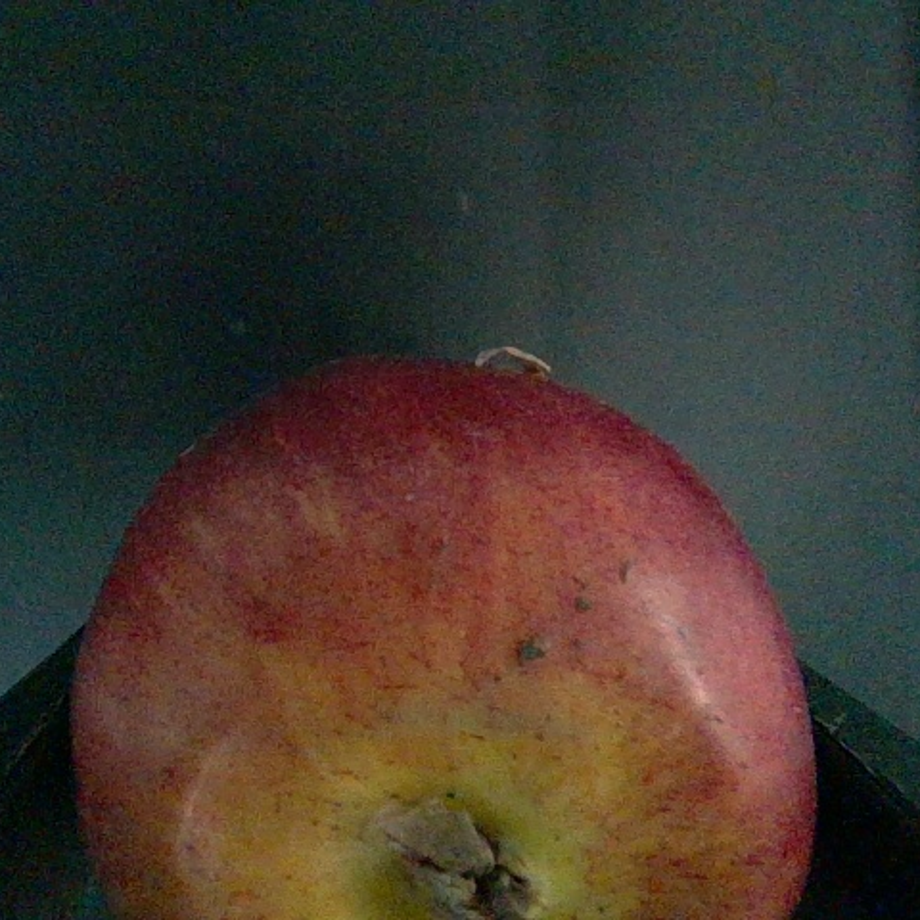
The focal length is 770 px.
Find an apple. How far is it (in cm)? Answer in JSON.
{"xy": [441, 652], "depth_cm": 5.8}
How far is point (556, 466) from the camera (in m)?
0.064
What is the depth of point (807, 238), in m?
0.198
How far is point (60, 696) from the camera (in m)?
0.071
